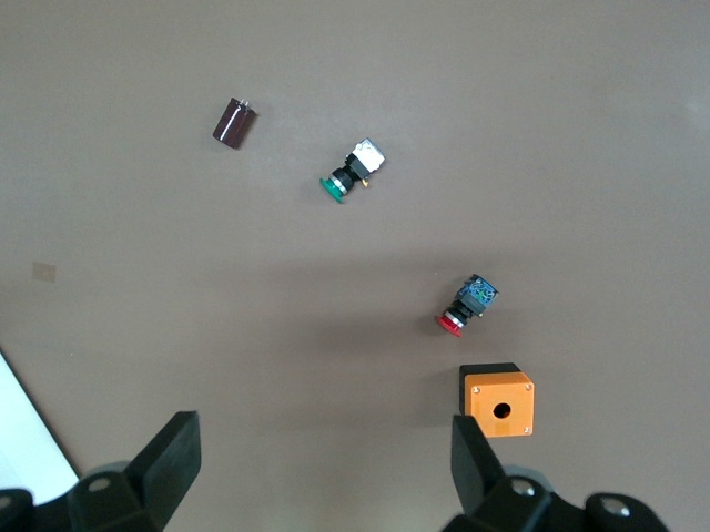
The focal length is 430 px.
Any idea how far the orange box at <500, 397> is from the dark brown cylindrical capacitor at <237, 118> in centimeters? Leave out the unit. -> 46
